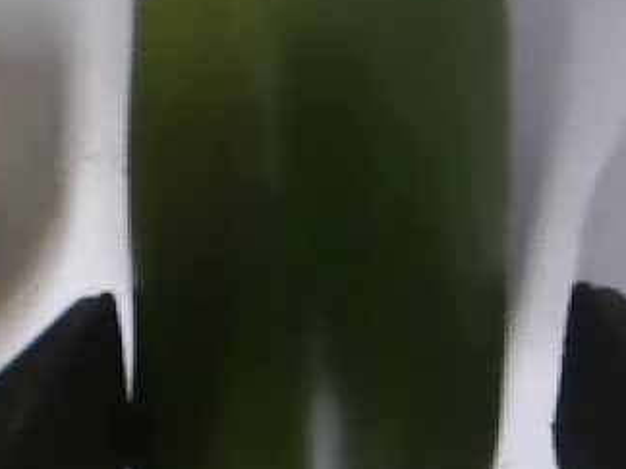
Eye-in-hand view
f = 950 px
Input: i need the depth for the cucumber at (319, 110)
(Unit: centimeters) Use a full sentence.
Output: The cucumber at (319, 110) appears at a camera distance of 9.2 centimeters.
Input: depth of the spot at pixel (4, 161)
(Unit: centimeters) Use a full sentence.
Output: The distance between the lens and the spot at pixel (4, 161) is 13.5 centimeters.
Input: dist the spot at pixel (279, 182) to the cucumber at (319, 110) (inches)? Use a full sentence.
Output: The cucumber at (319, 110) lies at a distance from the spot at pixel (279, 182) of about 0.3 inches.
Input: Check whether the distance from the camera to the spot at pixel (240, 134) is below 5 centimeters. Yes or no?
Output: No
